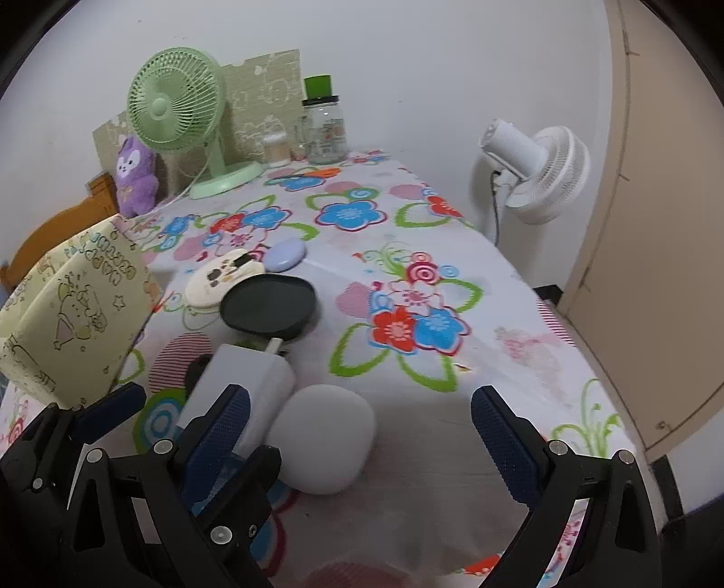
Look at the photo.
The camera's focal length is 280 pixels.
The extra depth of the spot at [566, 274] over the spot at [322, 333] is 84.7cm.
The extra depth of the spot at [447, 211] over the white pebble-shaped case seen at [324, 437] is 18.6cm.
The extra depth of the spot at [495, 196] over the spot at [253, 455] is 49.4cm.
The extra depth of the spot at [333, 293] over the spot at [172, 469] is 15.0cm.
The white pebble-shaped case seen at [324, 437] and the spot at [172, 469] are 7.1cm apart.
